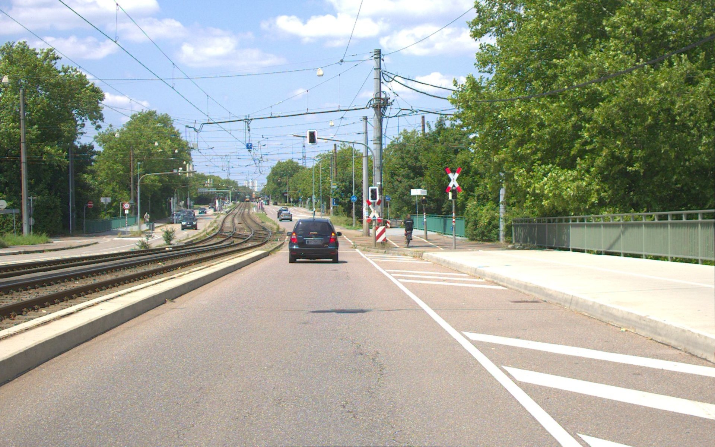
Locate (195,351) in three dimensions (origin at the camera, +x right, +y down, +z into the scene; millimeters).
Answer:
(-1685, 1387, 13446)

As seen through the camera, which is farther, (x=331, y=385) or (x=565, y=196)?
(x=565, y=196)

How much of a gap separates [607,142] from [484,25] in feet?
32.5

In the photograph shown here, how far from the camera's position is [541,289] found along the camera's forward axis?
24.1 meters

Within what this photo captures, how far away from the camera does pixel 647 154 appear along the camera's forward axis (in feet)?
145

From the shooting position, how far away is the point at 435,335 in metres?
15.4

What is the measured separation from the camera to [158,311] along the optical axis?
18958 mm

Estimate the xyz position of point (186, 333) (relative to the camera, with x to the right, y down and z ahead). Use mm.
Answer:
(-2044, 1375, 15433)

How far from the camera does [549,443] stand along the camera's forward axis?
827 centimetres

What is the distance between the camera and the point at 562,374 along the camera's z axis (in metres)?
11.7

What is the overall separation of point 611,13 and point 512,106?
5.06 metres

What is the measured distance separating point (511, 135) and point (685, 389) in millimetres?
38151

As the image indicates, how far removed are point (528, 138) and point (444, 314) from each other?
94.4 ft

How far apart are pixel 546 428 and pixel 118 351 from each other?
605 centimetres

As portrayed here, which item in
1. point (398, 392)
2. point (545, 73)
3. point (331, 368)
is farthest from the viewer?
point (545, 73)

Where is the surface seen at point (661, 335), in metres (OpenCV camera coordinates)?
(3.61, 1.37, 15.06)

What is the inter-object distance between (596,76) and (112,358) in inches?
1366

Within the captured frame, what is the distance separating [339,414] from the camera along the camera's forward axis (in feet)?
30.7

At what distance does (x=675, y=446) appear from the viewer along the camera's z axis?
8.21 m

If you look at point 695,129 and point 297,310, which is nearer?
point 297,310

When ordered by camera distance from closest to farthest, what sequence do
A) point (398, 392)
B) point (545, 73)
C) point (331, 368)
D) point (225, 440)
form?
point (225, 440)
point (398, 392)
point (331, 368)
point (545, 73)

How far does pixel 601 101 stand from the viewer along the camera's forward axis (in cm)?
4563
